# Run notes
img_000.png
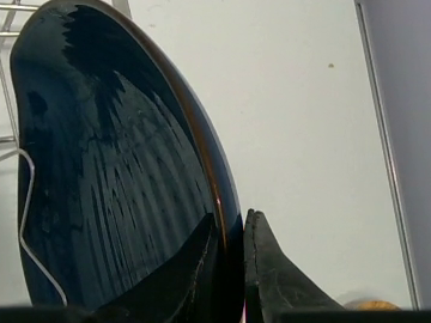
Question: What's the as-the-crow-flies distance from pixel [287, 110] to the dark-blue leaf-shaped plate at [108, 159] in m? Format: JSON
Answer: {"result_m": 0.293}

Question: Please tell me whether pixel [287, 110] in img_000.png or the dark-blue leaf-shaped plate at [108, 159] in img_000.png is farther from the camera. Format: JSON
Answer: {"result": "pixel [287, 110] in img_000.png"}

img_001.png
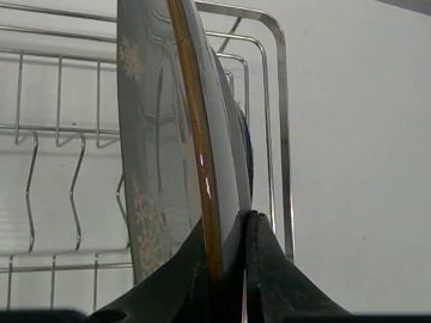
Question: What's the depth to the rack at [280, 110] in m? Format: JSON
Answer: {"result_m": 0.371}

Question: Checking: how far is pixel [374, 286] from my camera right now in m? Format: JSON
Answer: {"result_m": 0.477}

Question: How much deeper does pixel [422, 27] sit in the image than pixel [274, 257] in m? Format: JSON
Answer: {"result_m": 0.459}

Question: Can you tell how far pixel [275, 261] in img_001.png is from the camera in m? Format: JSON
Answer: {"result_m": 0.100}

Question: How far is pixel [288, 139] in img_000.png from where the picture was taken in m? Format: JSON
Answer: {"result_m": 0.446}

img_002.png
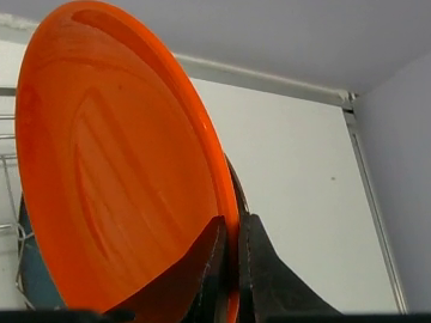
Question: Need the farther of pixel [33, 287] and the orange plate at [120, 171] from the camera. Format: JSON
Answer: {"result": "pixel [33, 287]"}

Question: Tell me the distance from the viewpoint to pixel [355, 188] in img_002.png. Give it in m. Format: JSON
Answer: {"result_m": 0.713}

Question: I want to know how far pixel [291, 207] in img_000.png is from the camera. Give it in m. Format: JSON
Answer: {"result_m": 0.431}

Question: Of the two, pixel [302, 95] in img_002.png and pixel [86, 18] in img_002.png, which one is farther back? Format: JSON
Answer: {"result": "pixel [302, 95] in img_002.png"}

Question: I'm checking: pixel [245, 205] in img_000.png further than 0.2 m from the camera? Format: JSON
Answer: {"result": true}

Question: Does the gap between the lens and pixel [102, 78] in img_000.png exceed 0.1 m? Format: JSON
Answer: {"result": true}

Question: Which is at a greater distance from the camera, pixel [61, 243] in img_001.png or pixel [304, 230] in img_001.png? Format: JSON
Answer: {"result": "pixel [304, 230] in img_001.png"}

